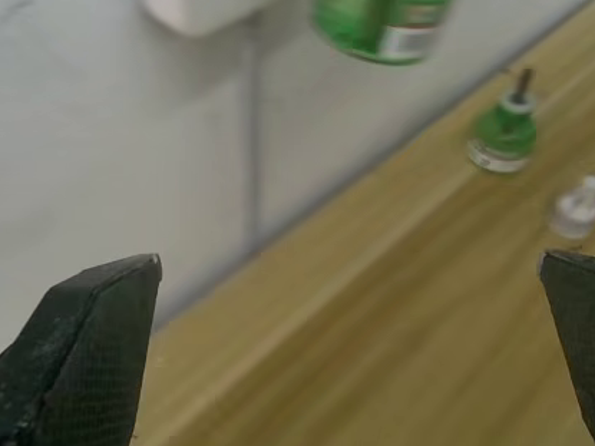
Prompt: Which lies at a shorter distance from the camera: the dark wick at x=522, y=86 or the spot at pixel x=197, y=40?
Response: The spot at pixel x=197, y=40 is closer.

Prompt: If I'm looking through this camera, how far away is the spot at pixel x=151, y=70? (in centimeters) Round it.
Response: Depth: 22 centimeters.

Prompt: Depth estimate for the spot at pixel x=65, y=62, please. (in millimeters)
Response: 198 millimeters from the camera.

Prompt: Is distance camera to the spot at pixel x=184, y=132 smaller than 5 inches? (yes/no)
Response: no

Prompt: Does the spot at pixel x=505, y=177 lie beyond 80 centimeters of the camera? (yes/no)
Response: no

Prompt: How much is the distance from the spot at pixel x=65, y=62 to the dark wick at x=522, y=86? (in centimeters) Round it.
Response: Roughly 29 centimeters in a straight line.

